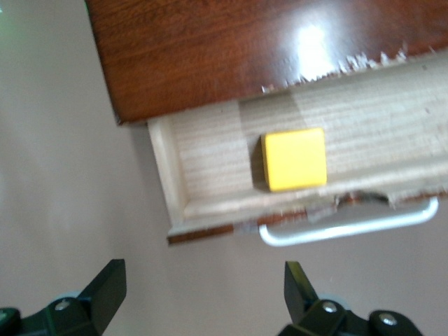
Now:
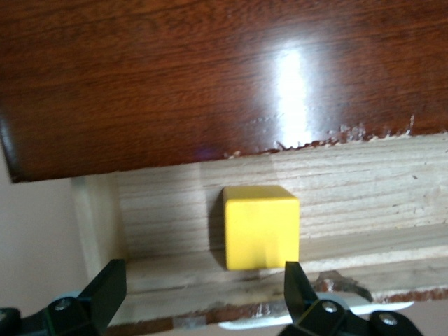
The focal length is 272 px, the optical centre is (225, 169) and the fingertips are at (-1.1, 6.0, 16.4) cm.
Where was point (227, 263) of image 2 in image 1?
[270, 186]
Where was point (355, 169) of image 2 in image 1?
[372, 109]
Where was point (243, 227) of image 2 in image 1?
[279, 156]
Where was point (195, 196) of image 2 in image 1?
[238, 144]
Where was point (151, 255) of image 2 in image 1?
[207, 195]
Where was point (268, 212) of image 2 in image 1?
[298, 142]
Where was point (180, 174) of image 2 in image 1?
[225, 126]
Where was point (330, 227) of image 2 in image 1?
[354, 162]
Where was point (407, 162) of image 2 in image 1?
[418, 98]
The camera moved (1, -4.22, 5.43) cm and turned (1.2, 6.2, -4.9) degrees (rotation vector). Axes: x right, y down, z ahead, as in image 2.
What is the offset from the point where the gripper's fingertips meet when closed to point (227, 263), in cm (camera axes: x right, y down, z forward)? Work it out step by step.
Same point in image 1: (270, 186)
Lens distortion: small
Without the rotation = (270, 186) rotated by (-1.2, -6.2, 4.9) degrees = (238, 194)
Parallax in y = 194 - 263 = -69 px
Pixels from centre = 194 - 169 = 25 px
Depth = (focal length · move down - pixels from centre · move ahead) / parallax = (272 · (-4.22) - 25 · 5.43) / (-69) = (-1147.84 - 135.75) / (-69) = -1283.59 / (-69) = 18.6 cm
Right of the camera = (x - centre x) · depth / focal length = (227 - 225) · 18.6 / 272 = 0.1 cm
Down from the camera = (y - centre y) · depth / focal length = (263 - 169) · 18.6 / 272 = 6.4 cm
Offset = (right, down, depth) - fingertips = (0.1, 6.4, 18.6) - (-1.1, 6.0, 16.4) = (1.2, 0.4, 2.2) cm
Would closing now pinch that exact spot? no
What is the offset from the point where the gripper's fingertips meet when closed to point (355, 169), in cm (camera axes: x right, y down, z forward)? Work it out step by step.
Same point in image 1: (372, 109)
Lens distortion: small
Without the rotation = (372, 109) rotated by (-1.2, -6.2, 4.9) degrees = (340, 129)
Parallax in y = 129 - 169 = -40 px
Pixels from centre = 129 - 169 = -40 px
Depth = (focal length · move down - pixels from centre · move ahead) / parallax = (272 · (-4.22) - (-40) · 5.43) / (-40) = (-1147.84 - (-217.2)) / (-40) = -930.64 / (-40) = 23.3 cm
Right of the camera = (x - centre x) · depth / focal length = (355 - 225) · 23.3 / 272 = 11.1 cm
Down from the camera = (y - centre y) · depth / focal length = (169 - 169) · 23.3 / 272 = 0.0 cm
Offset = (right, down, depth) - fingertips = (11.1, 0.0, 23.3) - (-1.1, 6.0, 16.4) = (12.2, -6.0, 6.9) cm
Would closing now pinch that exact spot? no
